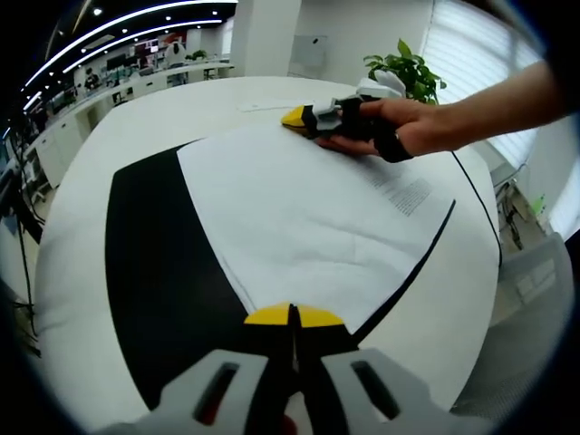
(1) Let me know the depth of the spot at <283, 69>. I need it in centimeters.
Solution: Around 232 cm.
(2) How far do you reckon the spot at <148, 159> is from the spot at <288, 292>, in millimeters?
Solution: Close to 265 mm.
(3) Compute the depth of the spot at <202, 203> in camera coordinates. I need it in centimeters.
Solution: Depth: 17 cm.
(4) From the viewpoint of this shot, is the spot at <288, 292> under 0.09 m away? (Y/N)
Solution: N
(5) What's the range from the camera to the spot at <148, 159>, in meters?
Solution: 0.21 m.
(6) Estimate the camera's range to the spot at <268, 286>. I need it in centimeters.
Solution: Roughly 13 cm.
